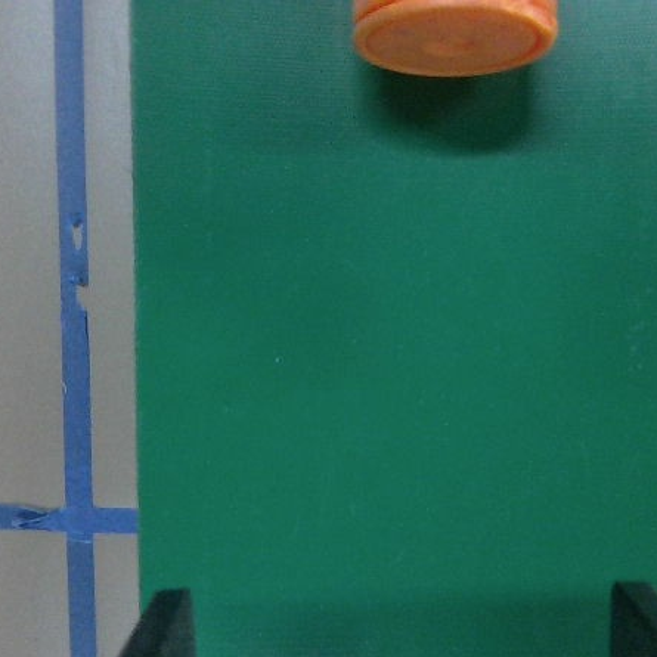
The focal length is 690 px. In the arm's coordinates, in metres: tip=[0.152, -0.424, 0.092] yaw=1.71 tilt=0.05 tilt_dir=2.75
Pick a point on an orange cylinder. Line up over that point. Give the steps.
Orange cylinder: pixel (424, 37)
Going straight down, the gripper lands at: (387, 557)
Error right in the picture ≈ 0.009 m
Error up in the picture ≈ 0.126 m
Picture right, in the arm's axes = (cos(yaw), sin(yaw)) = (cos(1.71), sin(1.71)) = (-0.139, 0.990)
Picture up, in the arm's axes = (-sin(yaw), cos(yaw)) = (-0.990, -0.139)
Move = error right · picture right + error up · picture up = 0.009 · (-0.139, 0.990) + 0.126 · (-0.990, -0.139) = (-0.126, -0.009) m
Target = tip + move = (0.152, -0.424) + (-0.126, -0.009) = (0.026, -0.433) m
Distance to move = √((-0.126)² + (-0.009)²) = 0.126 m
Already lined up (within 0.02 m)? 0.126 ≥ 0.02, so no
